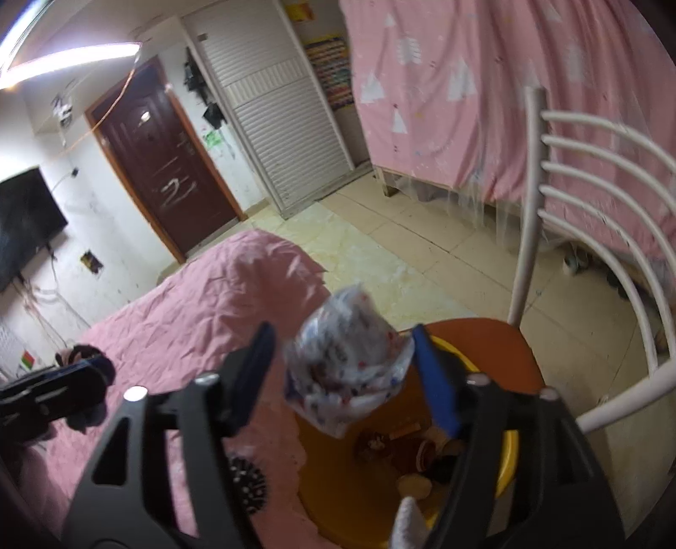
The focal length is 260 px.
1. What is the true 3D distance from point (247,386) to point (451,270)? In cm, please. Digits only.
119.1
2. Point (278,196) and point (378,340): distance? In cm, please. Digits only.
209.7
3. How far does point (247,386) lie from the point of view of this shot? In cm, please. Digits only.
7.7
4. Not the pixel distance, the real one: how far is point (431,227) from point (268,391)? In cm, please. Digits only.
137.4
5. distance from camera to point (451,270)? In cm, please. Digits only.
114.0
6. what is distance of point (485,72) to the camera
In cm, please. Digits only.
68.8
